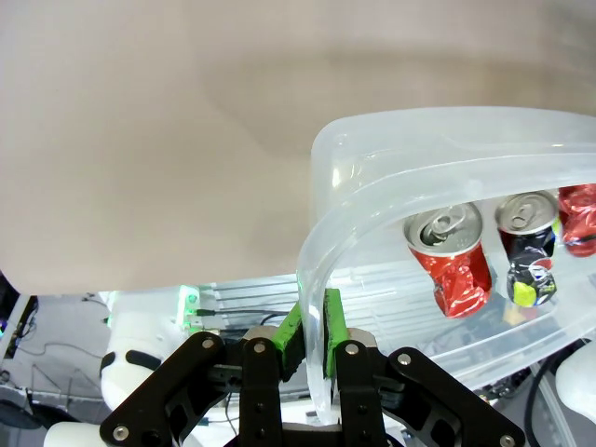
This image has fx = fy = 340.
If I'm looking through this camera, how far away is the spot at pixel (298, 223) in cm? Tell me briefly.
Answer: Maybe 37.1 centimetres.
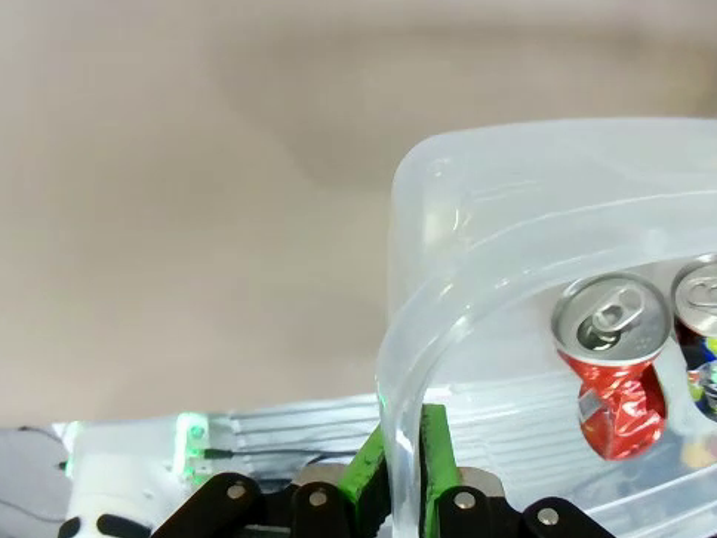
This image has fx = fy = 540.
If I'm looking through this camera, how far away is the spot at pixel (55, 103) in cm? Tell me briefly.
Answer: Maybe 26.9 centimetres.
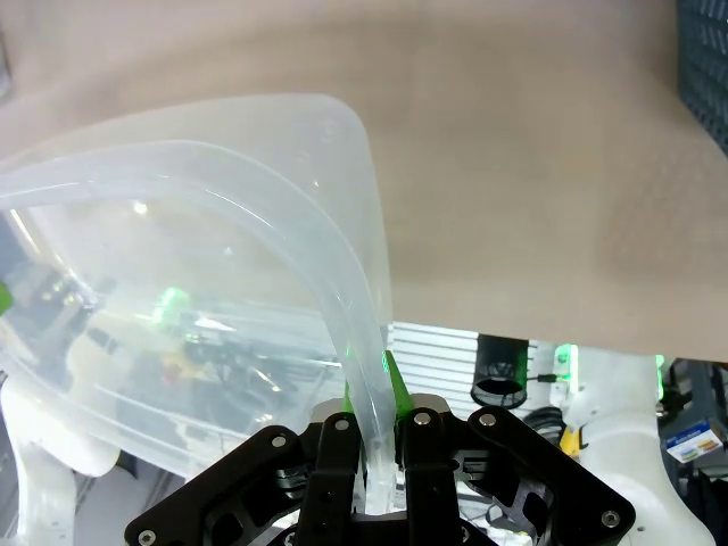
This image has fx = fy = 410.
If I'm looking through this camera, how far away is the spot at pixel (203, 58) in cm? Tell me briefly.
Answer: Maybe 27.8 centimetres.
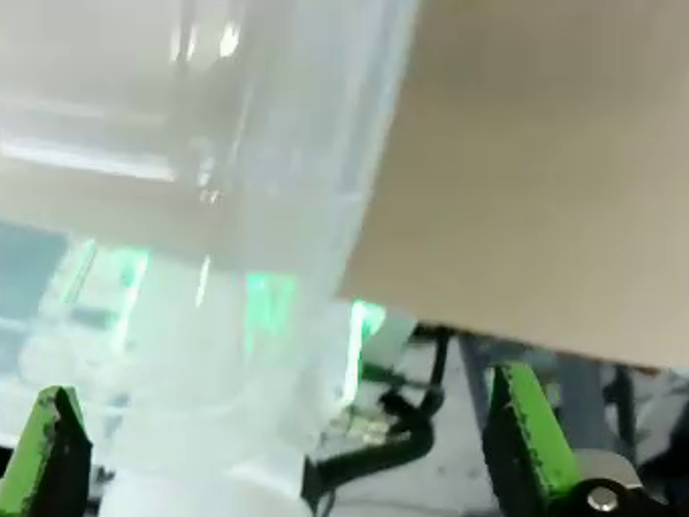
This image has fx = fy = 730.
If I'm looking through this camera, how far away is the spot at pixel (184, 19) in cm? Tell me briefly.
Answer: Maybe 20.3 centimetres.
